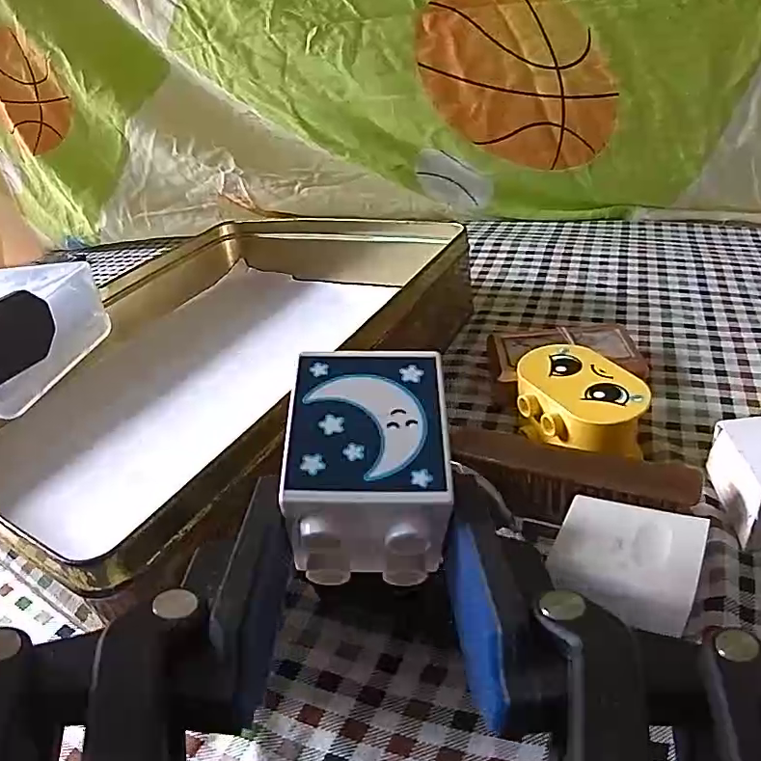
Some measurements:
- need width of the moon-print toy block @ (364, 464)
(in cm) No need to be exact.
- Maybe 3 cm.
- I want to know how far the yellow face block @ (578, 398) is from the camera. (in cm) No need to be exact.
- Depth: 21 cm.
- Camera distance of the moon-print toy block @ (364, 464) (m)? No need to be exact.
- It's about 0.11 m away.
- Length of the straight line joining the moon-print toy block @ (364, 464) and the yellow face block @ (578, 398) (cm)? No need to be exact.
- 13 cm
